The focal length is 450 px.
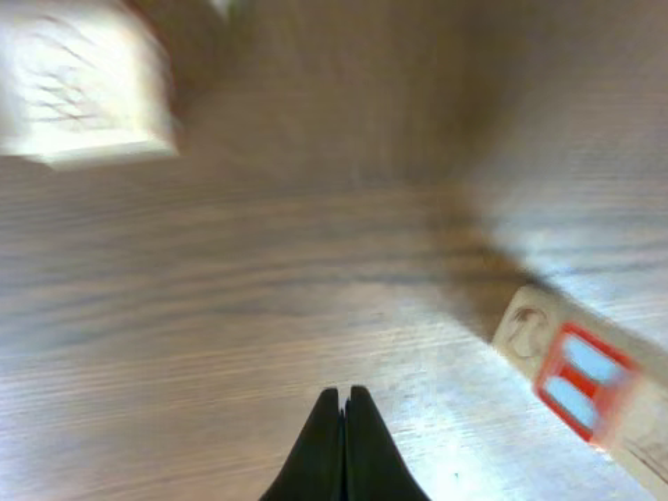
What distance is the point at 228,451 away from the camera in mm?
172

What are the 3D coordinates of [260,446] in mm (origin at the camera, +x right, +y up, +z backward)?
(-28, -75, -174)

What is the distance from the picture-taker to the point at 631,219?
0.599 ft

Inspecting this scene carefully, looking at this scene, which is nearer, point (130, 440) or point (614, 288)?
point (130, 440)

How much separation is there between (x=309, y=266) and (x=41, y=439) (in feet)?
0.35

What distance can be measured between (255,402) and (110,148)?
0.341ft

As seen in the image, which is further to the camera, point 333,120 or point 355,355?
point 355,355

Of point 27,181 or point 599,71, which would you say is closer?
point 27,181

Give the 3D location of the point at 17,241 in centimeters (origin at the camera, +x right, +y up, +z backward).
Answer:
(-9.3, 0.3, -13.5)

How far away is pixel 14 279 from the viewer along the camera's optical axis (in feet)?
0.45

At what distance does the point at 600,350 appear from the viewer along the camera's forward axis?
5.26 inches

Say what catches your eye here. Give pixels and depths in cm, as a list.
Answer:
- blurred red-framed block (581, 384): 13.9 cm
- blurred pale cube (54, 78): 10.0 cm

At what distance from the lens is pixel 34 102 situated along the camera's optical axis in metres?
0.10

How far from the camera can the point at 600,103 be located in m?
0.17

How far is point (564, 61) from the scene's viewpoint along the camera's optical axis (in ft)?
0.51

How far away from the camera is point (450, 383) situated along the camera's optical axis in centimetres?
18.6

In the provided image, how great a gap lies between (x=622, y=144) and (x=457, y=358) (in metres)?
0.11

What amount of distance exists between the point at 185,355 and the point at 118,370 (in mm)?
22
